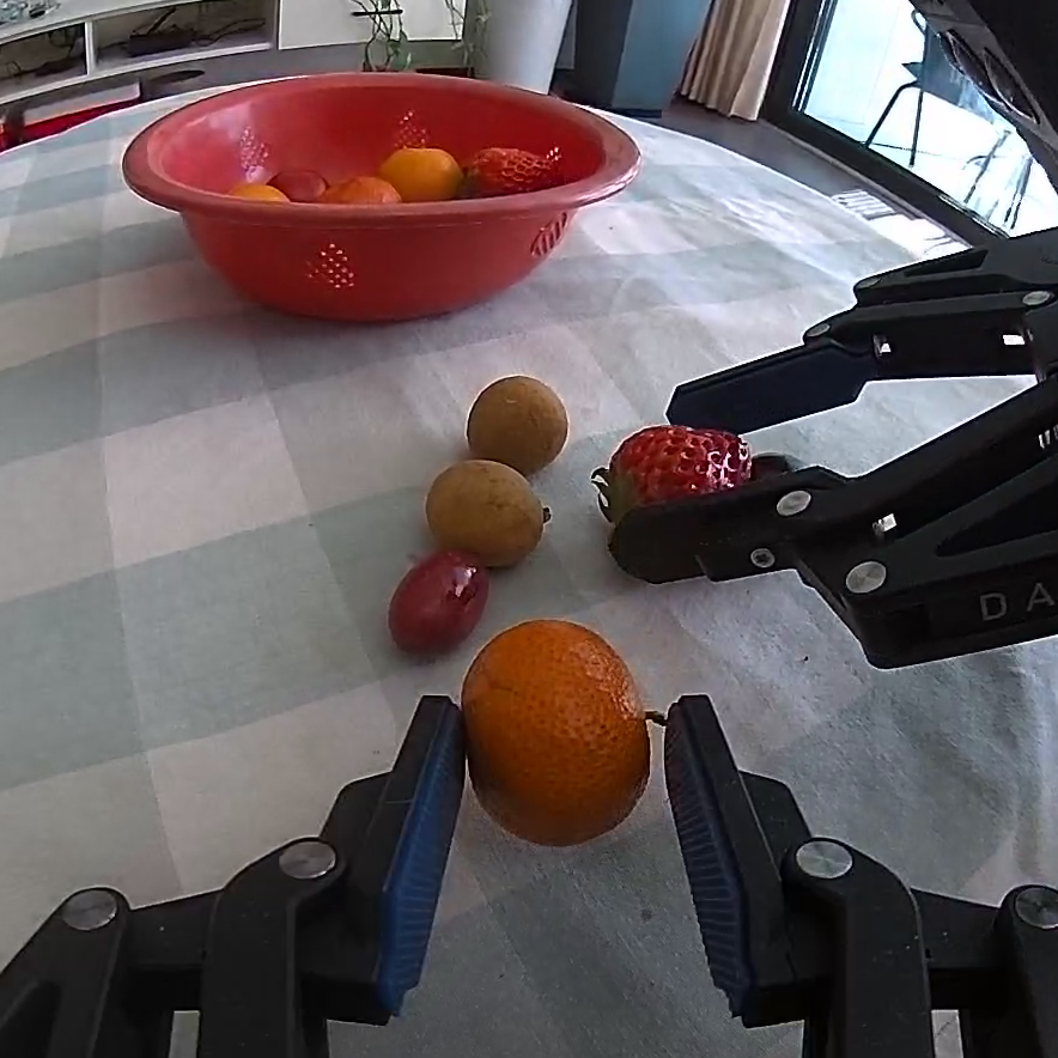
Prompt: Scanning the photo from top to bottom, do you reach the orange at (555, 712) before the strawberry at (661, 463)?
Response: no

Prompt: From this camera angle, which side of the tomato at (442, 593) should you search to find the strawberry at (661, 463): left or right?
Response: right

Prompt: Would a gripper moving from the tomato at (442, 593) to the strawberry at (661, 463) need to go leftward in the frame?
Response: no

